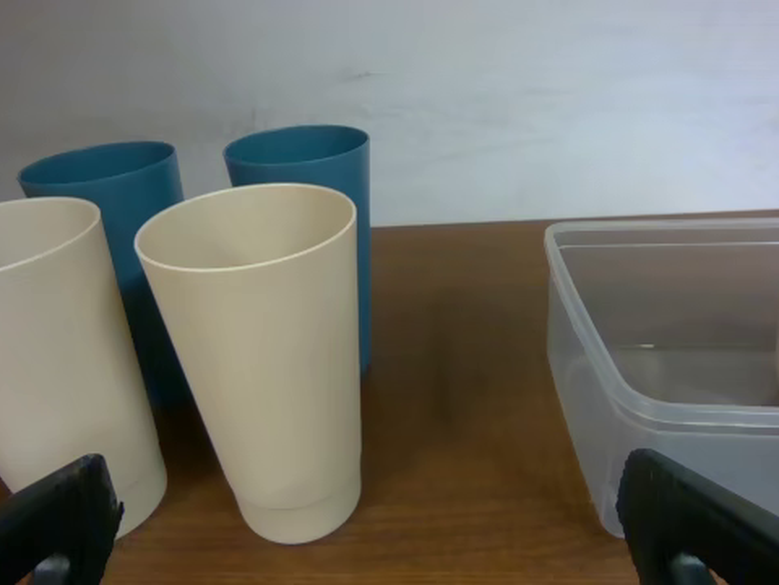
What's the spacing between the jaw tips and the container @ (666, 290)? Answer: around 34.1 centimetres
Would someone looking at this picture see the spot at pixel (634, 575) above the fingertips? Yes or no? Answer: no
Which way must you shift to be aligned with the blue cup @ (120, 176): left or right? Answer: left
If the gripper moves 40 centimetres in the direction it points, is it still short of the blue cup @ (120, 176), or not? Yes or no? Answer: no
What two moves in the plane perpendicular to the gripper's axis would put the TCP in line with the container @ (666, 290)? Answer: right: 20.4 centimetres, down: 8.6 centimetres
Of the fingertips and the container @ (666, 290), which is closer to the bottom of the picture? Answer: the fingertips
